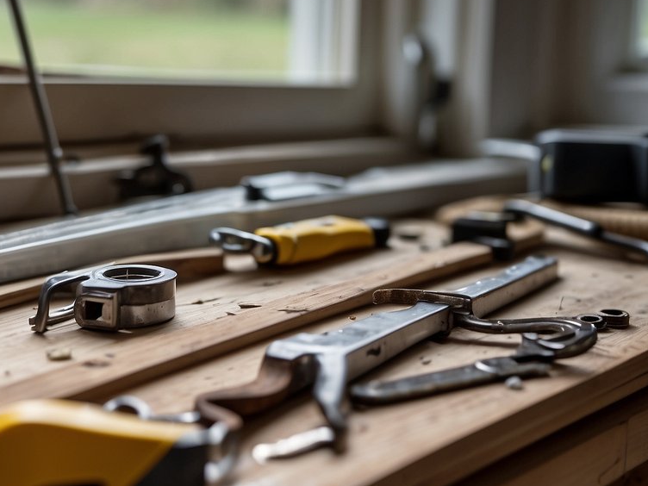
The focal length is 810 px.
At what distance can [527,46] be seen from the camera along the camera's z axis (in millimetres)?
1407

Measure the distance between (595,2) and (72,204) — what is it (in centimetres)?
99

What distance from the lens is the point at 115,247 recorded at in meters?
0.75

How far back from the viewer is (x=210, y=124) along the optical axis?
3.77 ft

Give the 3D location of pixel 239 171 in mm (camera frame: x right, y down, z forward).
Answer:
(-116, -98, 1089)

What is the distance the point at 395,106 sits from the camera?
54.9 inches

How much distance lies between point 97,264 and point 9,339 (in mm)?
183

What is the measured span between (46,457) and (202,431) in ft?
0.23

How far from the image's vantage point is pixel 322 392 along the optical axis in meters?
0.45

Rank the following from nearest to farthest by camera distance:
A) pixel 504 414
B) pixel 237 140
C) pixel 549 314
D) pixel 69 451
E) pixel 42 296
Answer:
1. pixel 69 451
2. pixel 504 414
3. pixel 42 296
4. pixel 549 314
5. pixel 237 140

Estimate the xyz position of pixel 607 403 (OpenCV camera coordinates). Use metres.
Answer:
(0.19, 0.11, 0.57)

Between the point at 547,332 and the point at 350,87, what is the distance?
0.83 meters

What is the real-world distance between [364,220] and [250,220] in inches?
5.8

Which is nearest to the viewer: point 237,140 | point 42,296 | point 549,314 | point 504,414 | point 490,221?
point 504,414

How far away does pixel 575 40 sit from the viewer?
1.45m

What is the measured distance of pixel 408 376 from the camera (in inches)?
20.4

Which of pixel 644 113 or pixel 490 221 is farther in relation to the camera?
pixel 644 113

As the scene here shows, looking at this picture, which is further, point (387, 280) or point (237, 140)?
point (237, 140)

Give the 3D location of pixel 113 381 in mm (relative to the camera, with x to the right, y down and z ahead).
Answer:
(-124, 81, 468)

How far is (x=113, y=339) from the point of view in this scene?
555mm

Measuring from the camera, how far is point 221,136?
3.84ft

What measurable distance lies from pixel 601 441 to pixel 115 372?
325 mm
